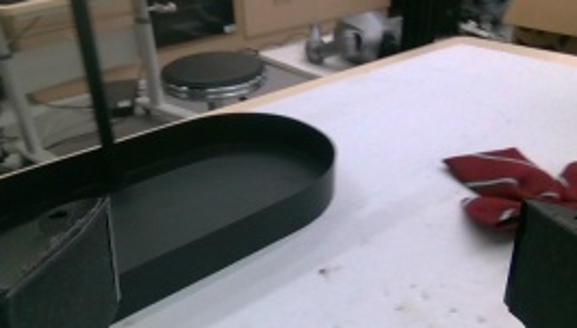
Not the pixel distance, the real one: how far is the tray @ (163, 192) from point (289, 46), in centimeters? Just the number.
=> 286.3
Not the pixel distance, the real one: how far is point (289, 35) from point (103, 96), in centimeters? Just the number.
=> 305.6
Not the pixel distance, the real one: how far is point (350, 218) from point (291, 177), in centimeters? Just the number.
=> 7.1
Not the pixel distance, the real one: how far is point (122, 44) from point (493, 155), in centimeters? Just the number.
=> 188.5
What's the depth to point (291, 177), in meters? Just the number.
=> 0.379
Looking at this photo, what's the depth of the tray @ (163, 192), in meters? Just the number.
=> 0.365
